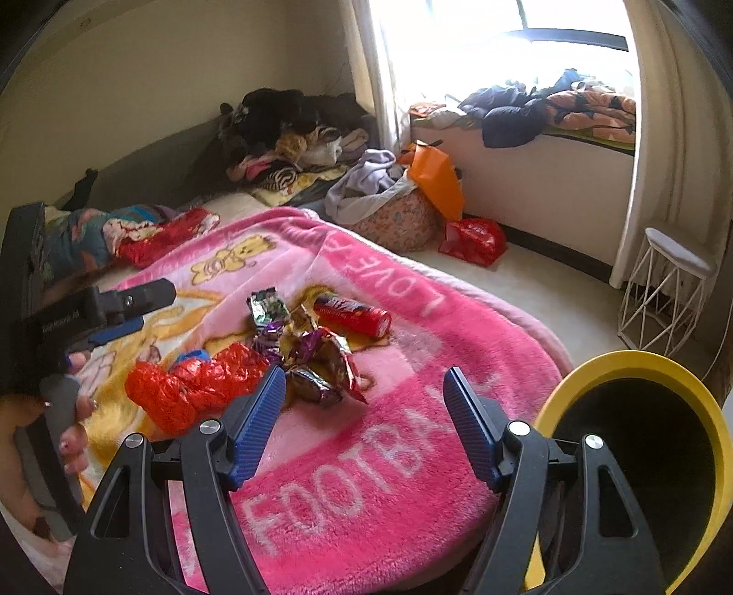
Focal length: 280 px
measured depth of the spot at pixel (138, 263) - 0.819 m
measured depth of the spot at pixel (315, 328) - 0.296 m
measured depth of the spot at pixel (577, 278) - 1.099 m
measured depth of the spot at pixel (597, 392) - 0.182 m
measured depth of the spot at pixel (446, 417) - 0.212 m
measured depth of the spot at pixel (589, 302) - 0.950 m
